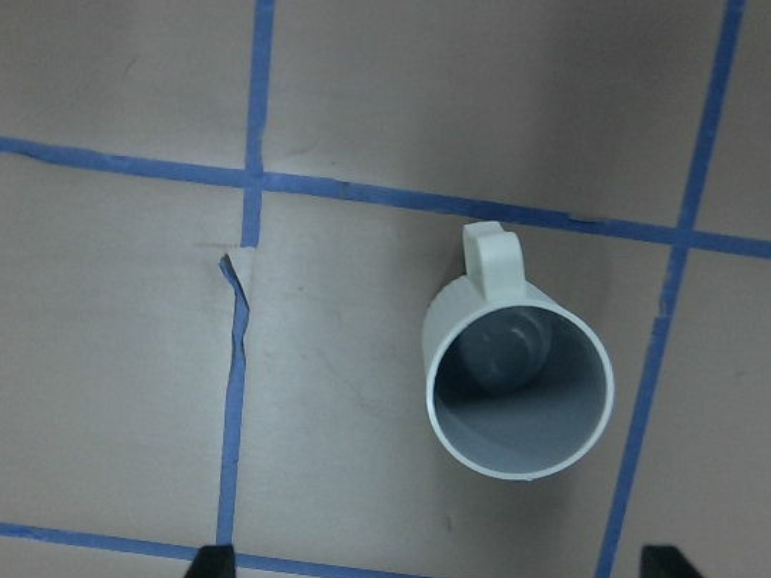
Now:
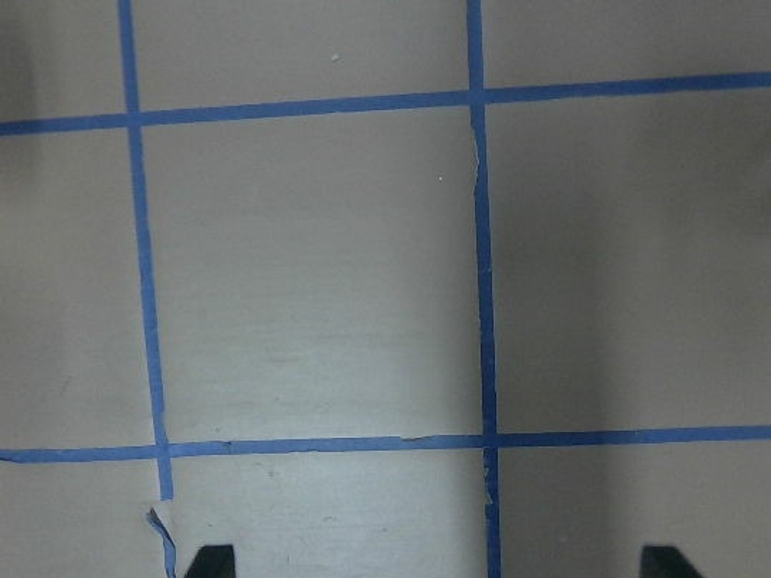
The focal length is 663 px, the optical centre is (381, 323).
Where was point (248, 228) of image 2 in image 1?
out of view
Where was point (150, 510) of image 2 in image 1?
[224, 256]
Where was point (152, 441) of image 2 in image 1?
[240, 164]
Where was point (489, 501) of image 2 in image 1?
[656, 312]
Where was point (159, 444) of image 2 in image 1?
[250, 169]
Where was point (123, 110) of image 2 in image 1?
out of view
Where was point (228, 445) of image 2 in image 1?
[342, 187]
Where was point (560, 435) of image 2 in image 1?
[763, 244]
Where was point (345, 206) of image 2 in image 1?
out of view
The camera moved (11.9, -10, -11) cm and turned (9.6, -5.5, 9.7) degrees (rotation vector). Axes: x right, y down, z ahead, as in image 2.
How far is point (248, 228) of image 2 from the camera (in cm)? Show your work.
In image 1: out of view, so can't triangulate
Depth ≈ 46.5 cm
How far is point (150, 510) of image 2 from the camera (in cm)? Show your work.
In image 1: (224, 256)
Lens distortion: small
With the camera's turn undone = (224, 256) rotated by (-9.6, 5.5, -9.7) degrees = (290, 389)
Parallax in x = 290 − 150 = 140 px
Pixels from centre = 290 − 381 = -91 px
Depth = (focal length × move right − pixels from centre × move ahead) ÷ parallax = (663 × 11.9 − (-91) × (-11)) ÷ 140 = (7889.7 − 1001) ÷ 140 = 6888.7 ÷ 140 = 49.2 cm
